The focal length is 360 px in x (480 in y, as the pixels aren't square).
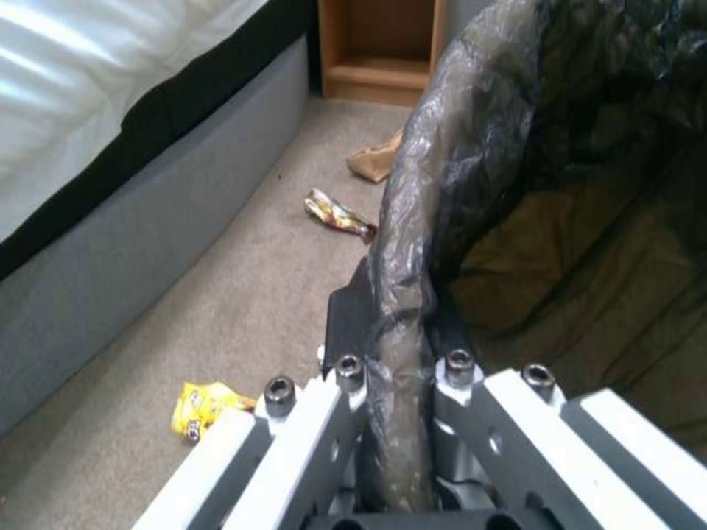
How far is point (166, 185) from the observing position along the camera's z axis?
620 millimetres

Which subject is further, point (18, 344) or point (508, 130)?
point (18, 344)

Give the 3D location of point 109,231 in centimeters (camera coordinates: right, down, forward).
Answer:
(-36.9, -4.3, 54.4)

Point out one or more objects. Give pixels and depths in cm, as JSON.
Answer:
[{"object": "snack wrapper", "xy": [339, 216], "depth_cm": 79.8}, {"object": "yellow wrapper", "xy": [200, 403], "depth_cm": 51.3}]

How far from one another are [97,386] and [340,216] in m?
0.497

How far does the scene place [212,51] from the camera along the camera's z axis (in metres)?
0.684

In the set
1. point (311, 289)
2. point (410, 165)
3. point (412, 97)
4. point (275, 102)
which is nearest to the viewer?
point (410, 165)

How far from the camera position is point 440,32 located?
3.858ft

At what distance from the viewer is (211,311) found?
2.105ft

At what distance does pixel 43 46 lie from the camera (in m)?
0.371

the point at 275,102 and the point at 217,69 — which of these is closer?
the point at 217,69

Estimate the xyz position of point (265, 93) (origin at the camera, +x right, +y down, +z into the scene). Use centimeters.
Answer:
(-20.6, -31.6, 86.0)

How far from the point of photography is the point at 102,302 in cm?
56.9

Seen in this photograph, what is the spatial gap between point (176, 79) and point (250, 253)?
0.880 feet

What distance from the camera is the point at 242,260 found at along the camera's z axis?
72.3cm

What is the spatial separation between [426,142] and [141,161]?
1.889 ft

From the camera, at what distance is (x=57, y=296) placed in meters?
0.502

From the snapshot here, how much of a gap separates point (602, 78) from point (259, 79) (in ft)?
2.667
